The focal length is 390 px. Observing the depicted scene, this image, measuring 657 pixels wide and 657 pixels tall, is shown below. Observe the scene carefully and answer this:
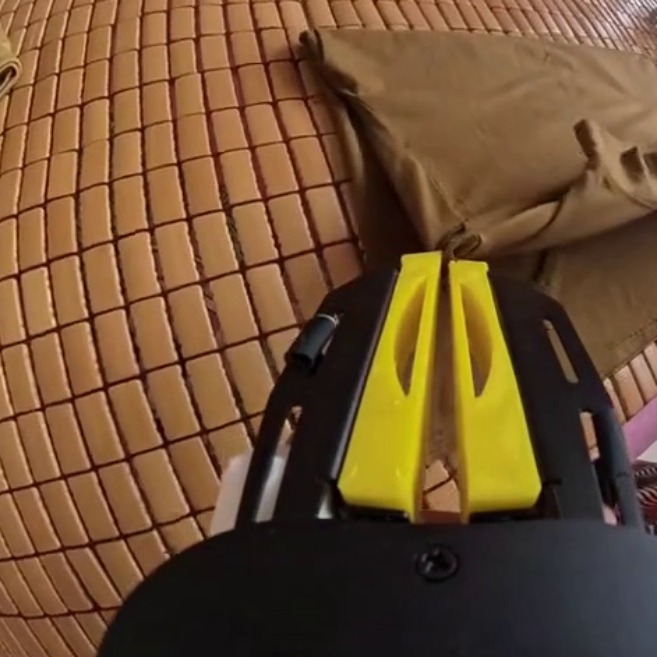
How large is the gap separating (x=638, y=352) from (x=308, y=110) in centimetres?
34.2

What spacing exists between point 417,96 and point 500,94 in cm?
9.1

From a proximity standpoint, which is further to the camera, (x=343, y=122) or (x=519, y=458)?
(x=343, y=122)

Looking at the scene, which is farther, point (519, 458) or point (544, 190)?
point (544, 190)

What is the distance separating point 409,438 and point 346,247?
0.20 meters

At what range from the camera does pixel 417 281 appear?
10.6 centimetres

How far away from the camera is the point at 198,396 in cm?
23.8

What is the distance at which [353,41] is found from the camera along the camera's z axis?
28.0 centimetres

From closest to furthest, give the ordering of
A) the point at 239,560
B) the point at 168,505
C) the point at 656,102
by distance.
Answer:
the point at 239,560 < the point at 168,505 < the point at 656,102

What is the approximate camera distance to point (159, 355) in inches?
9.44

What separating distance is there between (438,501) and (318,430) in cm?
19.4

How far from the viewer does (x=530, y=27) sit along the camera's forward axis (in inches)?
12.78

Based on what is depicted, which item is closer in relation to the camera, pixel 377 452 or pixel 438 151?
pixel 377 452

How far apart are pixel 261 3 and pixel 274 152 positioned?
0.17m

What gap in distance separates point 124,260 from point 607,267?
37.5 centimetres

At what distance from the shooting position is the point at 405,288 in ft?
0.34

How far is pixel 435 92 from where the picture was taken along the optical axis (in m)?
0.29

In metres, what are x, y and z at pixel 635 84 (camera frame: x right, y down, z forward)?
(0.377, -0.308, 0.325)

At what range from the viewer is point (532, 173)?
0.925ft

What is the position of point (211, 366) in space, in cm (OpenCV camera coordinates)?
(-7.1, 2.4, 24.2)

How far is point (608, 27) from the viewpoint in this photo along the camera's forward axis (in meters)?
0.35

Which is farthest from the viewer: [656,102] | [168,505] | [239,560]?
[656,102]

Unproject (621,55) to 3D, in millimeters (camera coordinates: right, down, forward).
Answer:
(371, -362, 332)
